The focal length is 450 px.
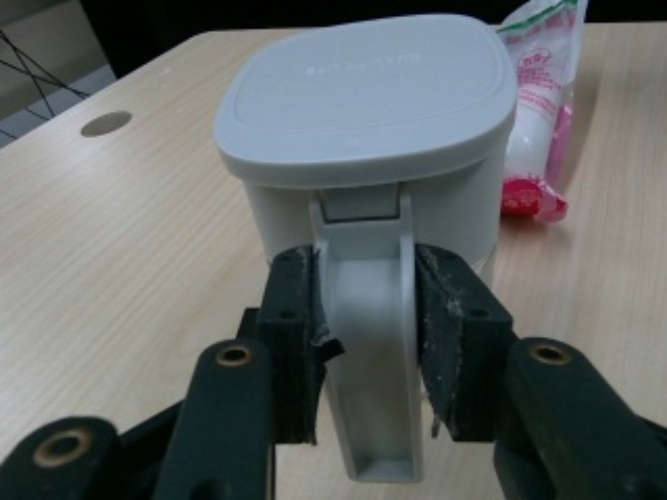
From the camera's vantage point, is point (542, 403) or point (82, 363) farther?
point (82, 363)

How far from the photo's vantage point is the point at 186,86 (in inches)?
18.28

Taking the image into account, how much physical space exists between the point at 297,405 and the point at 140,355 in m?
0.156

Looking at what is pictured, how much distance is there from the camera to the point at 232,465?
0.050 m

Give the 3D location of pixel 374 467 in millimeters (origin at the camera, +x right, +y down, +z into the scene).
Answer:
(11, 56, 117)

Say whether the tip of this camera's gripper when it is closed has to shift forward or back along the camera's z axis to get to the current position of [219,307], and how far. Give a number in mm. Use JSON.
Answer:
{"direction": "forward", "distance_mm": 110}

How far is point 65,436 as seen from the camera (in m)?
0.058

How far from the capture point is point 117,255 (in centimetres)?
26.6

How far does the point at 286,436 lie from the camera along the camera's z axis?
78mm

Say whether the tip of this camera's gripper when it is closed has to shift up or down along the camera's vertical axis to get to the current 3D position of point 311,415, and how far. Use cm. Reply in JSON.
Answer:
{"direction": "down", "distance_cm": 2.1}

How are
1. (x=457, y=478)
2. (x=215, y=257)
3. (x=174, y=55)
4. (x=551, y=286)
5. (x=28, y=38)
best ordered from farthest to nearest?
(x=28, y=38) > (x=174, y=55) > (x=215, y=257) > (x=551, y=286) > (x=457, y=478)

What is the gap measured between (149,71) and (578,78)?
447mm

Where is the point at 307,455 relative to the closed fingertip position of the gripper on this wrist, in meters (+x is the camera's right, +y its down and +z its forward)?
(-0.017, 0.066, 0.049)

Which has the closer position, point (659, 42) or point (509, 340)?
point (509, 340)

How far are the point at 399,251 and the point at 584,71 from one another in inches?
13.60

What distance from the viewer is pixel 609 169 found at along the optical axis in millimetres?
259

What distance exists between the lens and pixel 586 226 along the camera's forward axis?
8.97 inches

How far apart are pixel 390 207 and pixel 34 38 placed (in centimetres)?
181.7

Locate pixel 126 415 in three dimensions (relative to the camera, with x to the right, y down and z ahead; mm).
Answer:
(-86, 69, 185)

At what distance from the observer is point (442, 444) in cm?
15.8

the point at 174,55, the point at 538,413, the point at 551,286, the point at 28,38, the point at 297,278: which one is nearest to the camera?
the point at 538,413

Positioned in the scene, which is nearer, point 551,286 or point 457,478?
point 457,478

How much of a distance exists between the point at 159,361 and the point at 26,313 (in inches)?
3.77

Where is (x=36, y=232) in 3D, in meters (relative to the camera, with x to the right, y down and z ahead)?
(-0.199, -0.012, 0.299)

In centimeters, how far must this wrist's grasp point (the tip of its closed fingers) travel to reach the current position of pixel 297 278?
3.0

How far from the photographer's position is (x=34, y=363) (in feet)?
0.700

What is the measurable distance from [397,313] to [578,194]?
0.652 feet
